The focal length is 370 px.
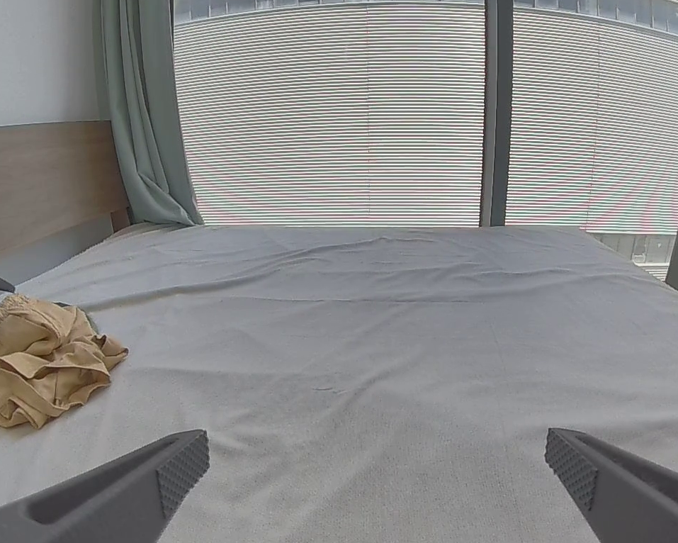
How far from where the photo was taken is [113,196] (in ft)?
4.774

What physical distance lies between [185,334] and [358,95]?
1.138 m

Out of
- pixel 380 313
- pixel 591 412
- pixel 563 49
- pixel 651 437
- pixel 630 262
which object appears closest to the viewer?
pixel 651 437

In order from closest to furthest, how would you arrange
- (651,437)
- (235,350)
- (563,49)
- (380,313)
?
(651,437) < (235,350) < (380,313) < (563,49)

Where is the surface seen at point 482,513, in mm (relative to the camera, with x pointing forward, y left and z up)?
(320, -141, -249)

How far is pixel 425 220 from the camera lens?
5.052ft

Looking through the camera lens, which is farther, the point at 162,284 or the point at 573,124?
the point at 573,124

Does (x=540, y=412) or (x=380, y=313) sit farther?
(x=380, y=313)

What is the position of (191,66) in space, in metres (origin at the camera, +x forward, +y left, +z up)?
(1.385, 0.645, 0.855)

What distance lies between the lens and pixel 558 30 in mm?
1097

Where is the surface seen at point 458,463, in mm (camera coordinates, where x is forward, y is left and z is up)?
(384, -134, -223)

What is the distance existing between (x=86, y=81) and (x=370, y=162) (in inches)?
50.54

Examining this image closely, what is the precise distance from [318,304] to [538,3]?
1391 mm

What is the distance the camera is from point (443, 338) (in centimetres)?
64.7

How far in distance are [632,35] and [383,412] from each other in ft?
5.546

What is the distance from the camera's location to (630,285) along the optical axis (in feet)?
2.566

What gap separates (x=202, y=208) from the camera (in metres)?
1.588

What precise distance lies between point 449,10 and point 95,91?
154.8 cm

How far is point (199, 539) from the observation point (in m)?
0.321

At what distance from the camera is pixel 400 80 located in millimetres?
1349

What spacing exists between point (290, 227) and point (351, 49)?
761 mm

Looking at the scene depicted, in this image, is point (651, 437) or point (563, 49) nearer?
point (651, 437)

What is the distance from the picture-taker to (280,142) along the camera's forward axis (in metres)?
1.473
